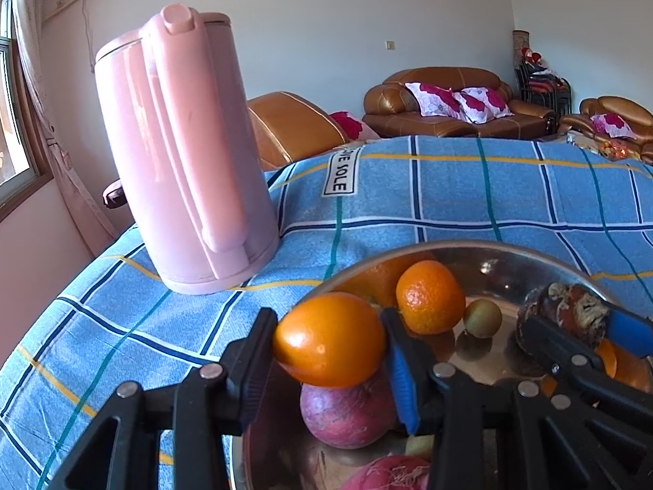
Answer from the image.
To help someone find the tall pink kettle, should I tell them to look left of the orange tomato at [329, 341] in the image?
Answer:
Yes.
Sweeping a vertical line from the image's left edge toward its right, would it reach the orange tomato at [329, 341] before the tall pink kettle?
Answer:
No.
